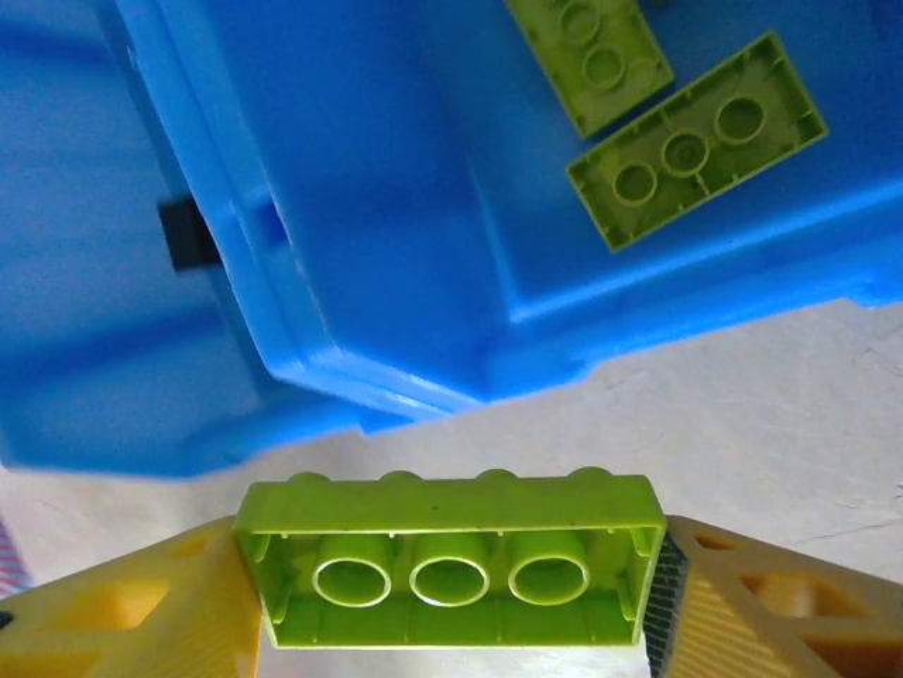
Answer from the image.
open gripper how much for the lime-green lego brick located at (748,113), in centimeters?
Probably around 3.1 centimeters.

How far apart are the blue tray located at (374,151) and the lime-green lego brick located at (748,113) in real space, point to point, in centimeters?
Somewhere around 10.6 centimeters.

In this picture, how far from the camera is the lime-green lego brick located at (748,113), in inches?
Depth: 6.1 inches.

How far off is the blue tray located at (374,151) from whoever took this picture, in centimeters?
Roughly 15.8 centimeters.

